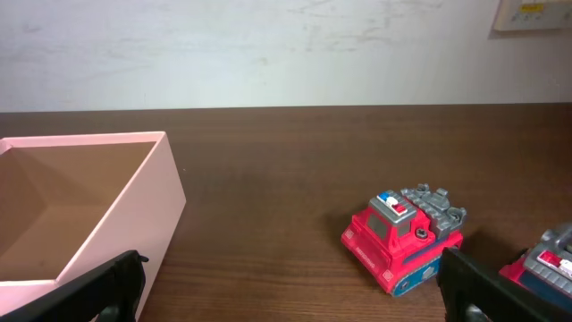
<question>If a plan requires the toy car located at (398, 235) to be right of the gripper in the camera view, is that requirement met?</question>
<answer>Yes.</answer>
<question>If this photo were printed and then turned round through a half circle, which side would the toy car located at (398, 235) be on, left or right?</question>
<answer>Left.</answer>
